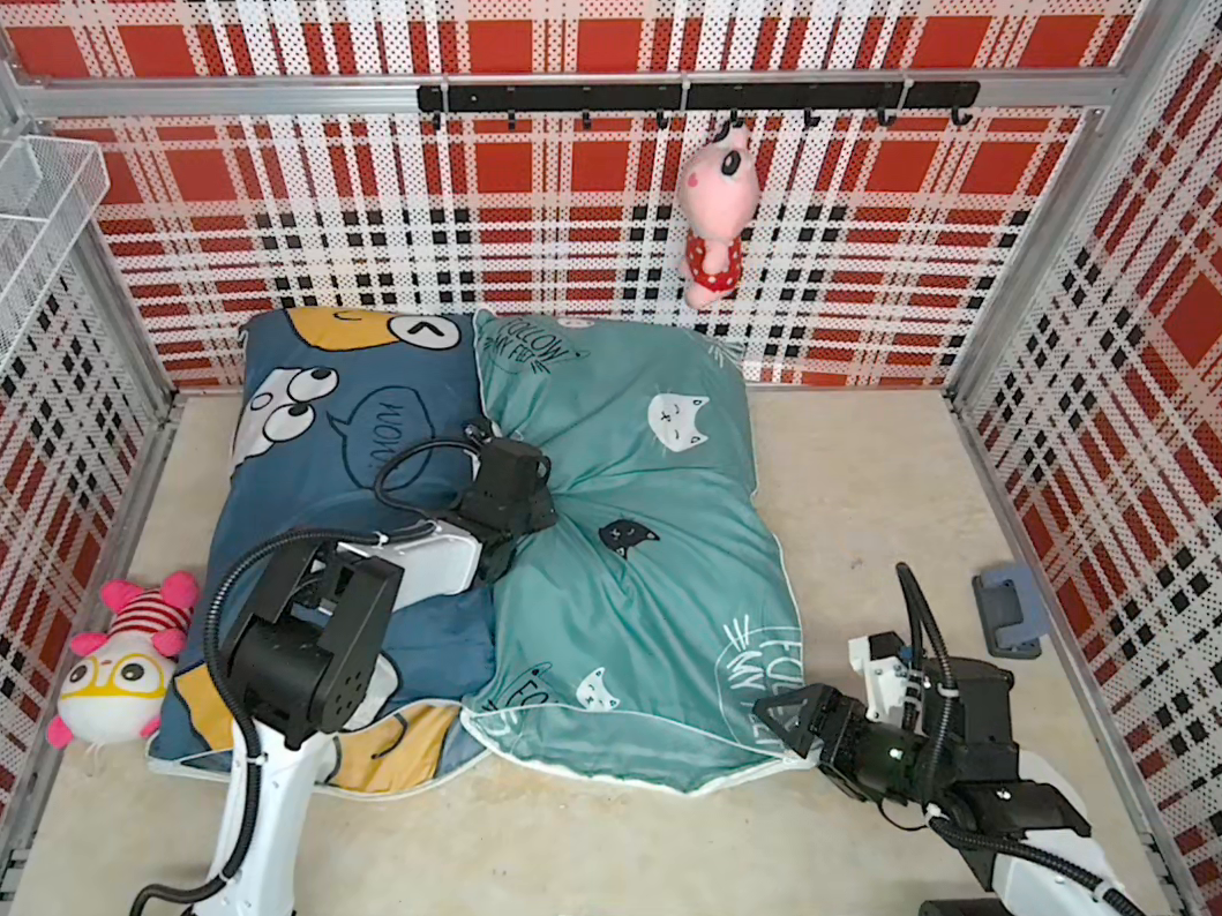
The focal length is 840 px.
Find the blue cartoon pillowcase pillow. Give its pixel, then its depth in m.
(346, 419), 0.997 m
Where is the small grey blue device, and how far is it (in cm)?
(1012, 615), 96.8 cm
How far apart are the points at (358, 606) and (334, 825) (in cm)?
38.9
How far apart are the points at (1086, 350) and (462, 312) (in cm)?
78.5
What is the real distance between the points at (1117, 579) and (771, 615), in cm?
41.1
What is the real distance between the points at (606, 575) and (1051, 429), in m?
0.626
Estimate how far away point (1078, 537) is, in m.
1.023
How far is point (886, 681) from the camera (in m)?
0.791
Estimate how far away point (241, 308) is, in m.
1.177
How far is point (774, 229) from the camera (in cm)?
109.1
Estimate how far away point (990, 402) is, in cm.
121.2
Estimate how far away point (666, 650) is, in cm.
89.3
